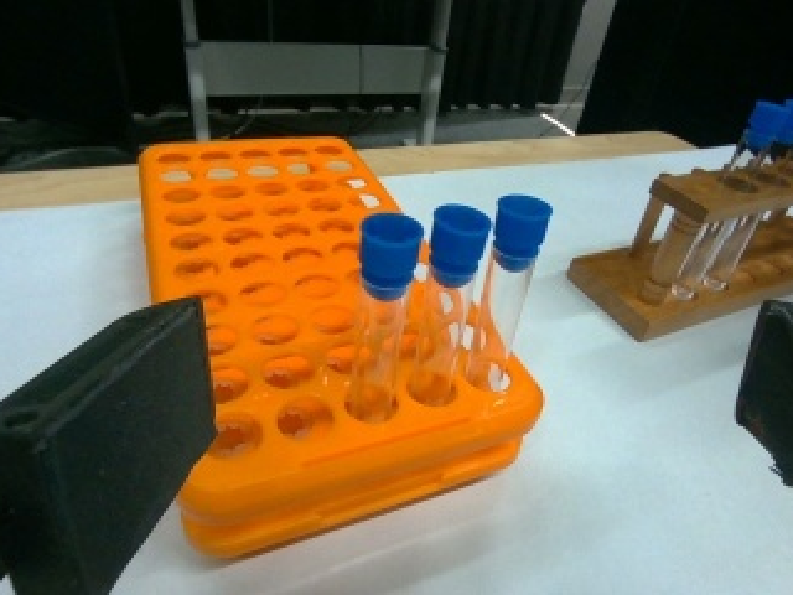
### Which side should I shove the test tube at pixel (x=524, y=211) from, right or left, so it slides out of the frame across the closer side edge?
left

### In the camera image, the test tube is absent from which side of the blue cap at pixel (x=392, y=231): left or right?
left

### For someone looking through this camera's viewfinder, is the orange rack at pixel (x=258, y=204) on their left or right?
left

